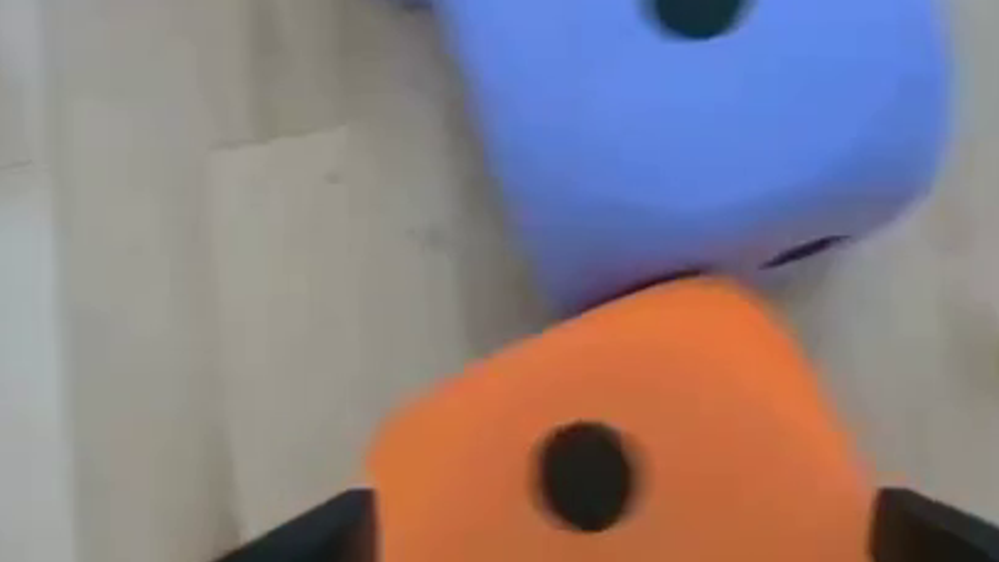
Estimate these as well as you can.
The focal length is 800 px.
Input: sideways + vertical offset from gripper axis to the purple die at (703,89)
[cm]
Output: Go 1.4 cm to the right and 5.5 cm up.
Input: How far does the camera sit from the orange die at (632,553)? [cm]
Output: Close to 12.4 cm.
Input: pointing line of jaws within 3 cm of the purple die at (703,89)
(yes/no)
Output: no
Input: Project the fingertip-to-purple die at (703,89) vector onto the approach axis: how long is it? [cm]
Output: Looks like 4.2 cm.
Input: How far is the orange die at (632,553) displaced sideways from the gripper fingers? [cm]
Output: Should be 0.2 cm to the right.
